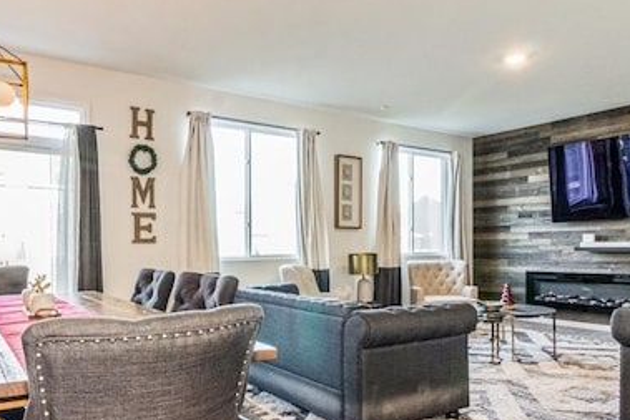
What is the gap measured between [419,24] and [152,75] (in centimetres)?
268

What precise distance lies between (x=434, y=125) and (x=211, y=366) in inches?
288

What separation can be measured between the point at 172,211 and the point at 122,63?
151 centimetres

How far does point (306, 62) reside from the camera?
5110 millimetres

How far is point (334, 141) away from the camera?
696 centimetres

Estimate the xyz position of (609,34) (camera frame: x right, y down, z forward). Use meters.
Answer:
(2.42, -1.44, 4.68)

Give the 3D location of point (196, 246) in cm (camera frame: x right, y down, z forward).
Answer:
(-128, 40, 542)

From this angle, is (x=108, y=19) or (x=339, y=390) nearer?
(x=339, y=390)

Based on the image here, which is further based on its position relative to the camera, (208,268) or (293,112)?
(293,112)

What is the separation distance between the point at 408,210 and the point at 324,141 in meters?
1.89

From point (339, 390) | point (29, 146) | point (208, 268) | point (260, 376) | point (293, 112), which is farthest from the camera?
point (293, 112)

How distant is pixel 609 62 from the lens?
539 cm

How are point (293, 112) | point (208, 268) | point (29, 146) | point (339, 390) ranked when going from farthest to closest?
point (293, 112), point (208, 268), point (29, 146), point (339, 390)

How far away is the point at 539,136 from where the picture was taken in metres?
7.95

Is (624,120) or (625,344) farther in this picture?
(624,120)

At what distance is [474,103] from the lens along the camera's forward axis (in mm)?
6758

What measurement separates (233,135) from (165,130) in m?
0.98

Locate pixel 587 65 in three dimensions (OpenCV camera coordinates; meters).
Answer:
(2.65, -1.39, 5.47)

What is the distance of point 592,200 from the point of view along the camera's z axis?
282 inches

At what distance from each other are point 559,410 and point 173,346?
329cm

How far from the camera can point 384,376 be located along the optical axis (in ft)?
9.28

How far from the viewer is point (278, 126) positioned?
6432 millimetres

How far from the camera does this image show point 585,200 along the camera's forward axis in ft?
23.7
